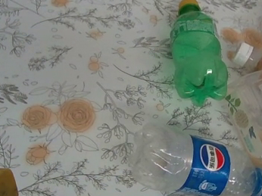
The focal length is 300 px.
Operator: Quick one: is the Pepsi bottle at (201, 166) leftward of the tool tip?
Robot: No.
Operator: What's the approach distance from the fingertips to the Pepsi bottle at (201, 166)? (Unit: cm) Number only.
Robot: 14.1
